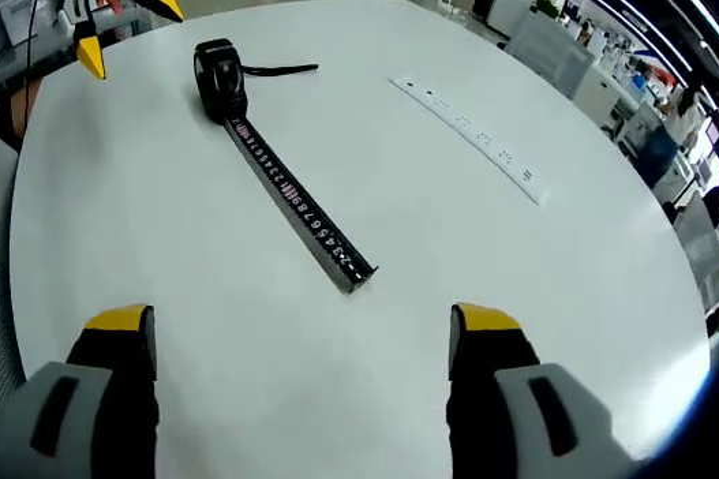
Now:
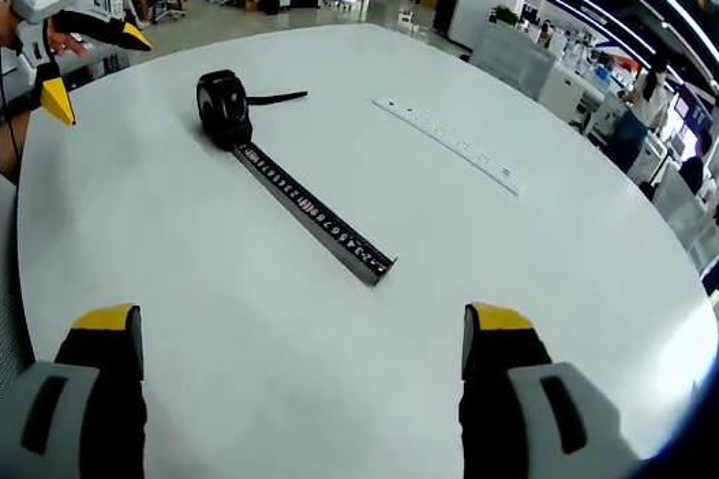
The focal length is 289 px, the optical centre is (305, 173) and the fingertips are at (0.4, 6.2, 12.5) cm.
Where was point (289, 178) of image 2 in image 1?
[276, 159]
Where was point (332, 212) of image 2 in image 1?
[314, 202]
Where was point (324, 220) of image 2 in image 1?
[305, 211]
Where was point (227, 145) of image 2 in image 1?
[219, 118]
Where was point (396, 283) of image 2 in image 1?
[375, 291]
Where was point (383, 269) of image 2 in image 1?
[362, 277]
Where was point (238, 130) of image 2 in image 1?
[230, 103]
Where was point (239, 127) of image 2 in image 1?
[232, 100]
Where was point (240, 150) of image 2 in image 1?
[232, 125]
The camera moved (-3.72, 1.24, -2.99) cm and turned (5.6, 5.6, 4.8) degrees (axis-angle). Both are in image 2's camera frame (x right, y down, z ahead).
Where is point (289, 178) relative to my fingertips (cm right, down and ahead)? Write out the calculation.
In image 1: (276, 159)
Lens distortion: small
Without the rotation = (276, 159) rotated by (-5.6, -5.6, -4.8) degrees = (247, 191)
Disparity in x = 247 - 289 = -42 px
Pixels from centre = 247 - 305 = -58 px
Depth = (focal length * move right - pixels from centre * move ahead) / disparity = (289 * (-3.72) - (-58) * (-2.99)) / (-42) = (-1075.08 - 173.42) / (-42) = -1248.5 / (-42) = 29.7 cm
Right of the camera = (x - centre x) * depth / focal length = (289 - 305) * 29.7 / 289 = -1.6 cm
Down from the camera = (y - centre y) * depth / focal length = (178 - 173) * 29.7 / 289 = 0.5 cm
Offset = (right, down, depth) - fingertips = (-1.6, 0.5, 29.7) - (0.4, 6.2, 12.5) = (-2.0, -5.7, 17.2) cm
If I closed now, would that point be between the fingertips? no
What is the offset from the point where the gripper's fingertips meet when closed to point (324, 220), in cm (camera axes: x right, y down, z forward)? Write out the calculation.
In image 1: (305, 211)
Lens distortion: small
Without the rotation = (305, 211) rotated by (-5.6, -5.6, -4.8) degrees = (281, 241)
Disparity in x = 281 - 324 = -43 px
Pixels from centre = 281 - 305 = -24 px
Depth = (focal length * move right - pixels from centre * move ahead) / disparity = (289 * (-3.72) - (-24) * (-2.99)) / (-43) = (-1075.08 - 71.76) / (-43) = -1146.84 / (-43) = 26.7 cm
Right of the camera = (x - centre x) * depth / focal length = (324 - 305) * 26.7 / 289 = 1.8 cm
Down from the camera = (y - centre y) * depth / focal length = (220 - 173) * 26.7 / 289 = 4.3 cm
Offset = (right, down, depth) - fingertips = (1.8, 4.3, 26.7) - (0.4, 6.2, 12.5) = (1.4, -1.9, 14.2) cm
If I closed now, would that point be between the fingertips? no
